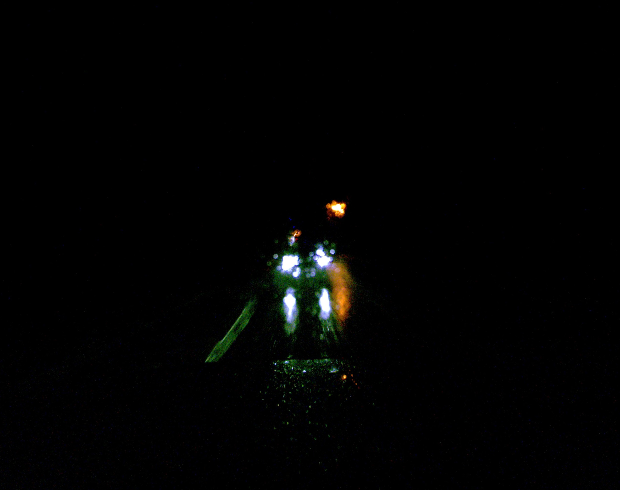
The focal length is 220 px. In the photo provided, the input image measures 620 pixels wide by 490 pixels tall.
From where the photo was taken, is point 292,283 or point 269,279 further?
point 269,279

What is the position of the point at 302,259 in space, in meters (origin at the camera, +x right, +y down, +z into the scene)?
(-0.38, 0.54, 9.44)

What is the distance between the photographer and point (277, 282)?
9.84 m

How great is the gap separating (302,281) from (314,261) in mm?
1134

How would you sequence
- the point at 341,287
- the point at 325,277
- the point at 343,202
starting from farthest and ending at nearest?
the point at 343,202
the point at 325,277
the point at 341,287

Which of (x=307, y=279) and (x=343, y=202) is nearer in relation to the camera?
(x=307, y=279)

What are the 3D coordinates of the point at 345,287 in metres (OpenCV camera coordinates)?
(1.28, 1.48, 8.07)

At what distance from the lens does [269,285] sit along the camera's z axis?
936cm

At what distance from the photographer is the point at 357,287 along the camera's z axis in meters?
8.05

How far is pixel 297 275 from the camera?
8.98 metres

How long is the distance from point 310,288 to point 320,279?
0.69 metres

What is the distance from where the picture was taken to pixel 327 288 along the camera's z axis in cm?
807

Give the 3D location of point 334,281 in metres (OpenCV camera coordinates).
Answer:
(1.02, 1.48, 9.57)

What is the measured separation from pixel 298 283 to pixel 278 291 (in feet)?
3.74

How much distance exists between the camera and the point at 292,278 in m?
9.05

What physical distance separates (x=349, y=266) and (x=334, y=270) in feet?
6.24

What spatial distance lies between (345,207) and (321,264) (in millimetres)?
24677

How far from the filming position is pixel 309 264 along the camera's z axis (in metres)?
9.06

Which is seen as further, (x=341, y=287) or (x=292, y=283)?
(x=292, y=283)

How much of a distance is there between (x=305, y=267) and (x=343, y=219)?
69.5 ft

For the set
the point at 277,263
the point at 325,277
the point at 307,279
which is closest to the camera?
the point at 307,279

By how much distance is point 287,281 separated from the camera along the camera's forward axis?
901 centimetres

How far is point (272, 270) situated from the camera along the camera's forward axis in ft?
47.2
